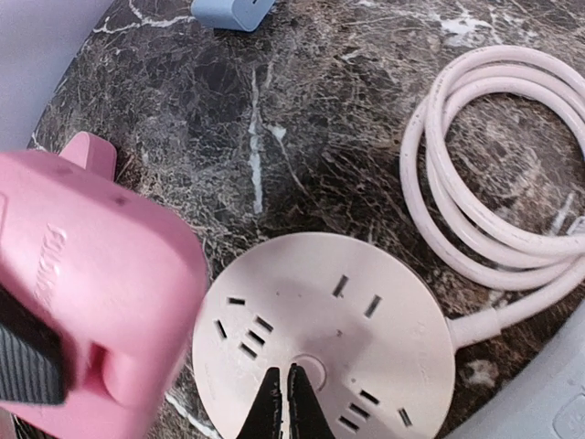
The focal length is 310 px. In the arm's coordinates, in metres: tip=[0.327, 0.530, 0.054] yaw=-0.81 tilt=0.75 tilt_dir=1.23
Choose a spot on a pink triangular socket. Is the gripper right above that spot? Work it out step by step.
Pink triangular socket: at (86, 150)
Spot straight below the gripper: (319, 356)
Offset right in the picture ≈ -0.149 m
Offset up in the picture ≈ 0.117 m
Picture right, in the arm's axes = (cos(yaw), sin(yaw)) = (cos(-0.81), sin(-0.81)) = (0.689, -0.724)
Picture up, in the arm's axes = (-sin(yaw), cos(yaw)) = (0.724, 0.689)
Move = offset right * picture right + offset up * picture up = -0.149 * (0.689, -0.724) + 0.117 * (0.724, 0.689) = (-0.018, 0.188) m
Target = tip + move = (0.327, 0.530) + (-0.018, 0.188) = (0.309, 0.718) m
Length of the move = sqrt((-0.018)^2 + 0.188^2) = 0.189 m
Lined up (within 0.02 m)? 0.189 >= 0.02, so no
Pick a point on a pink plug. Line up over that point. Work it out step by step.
Pink plug: at (101, 261)
Spot straight below the gripper: (319, 356)
Offset right in the picture ≈ -0.003 m
Offset up in the picture ≈ 0.035 m
Picture right, in the arm's axes = (cos(yaw), sin(yaw)) = (cos(-0.81), sin(-0.81)) = (0.689, -0.724)
Picture up, in the arm's axes = (-sin(yaw), cos(yaw)) = (0.724, 0.689)
Move = offset right * picture right + offset up * picture up = -0.003 * (0.689, -0.724) + 0.035 * (0.724, 0.689) = (0.023, 0.026) m
Target = tip + move = (0.327, 0.530) + (0.023, 0.026) = (0.350, 0.556) m
Length of the move = sqrt(0.023^2 + 0.026^2) = 0.035 m
Lined up already (within 0.02 m)? 0.035 >= 0.02, so no
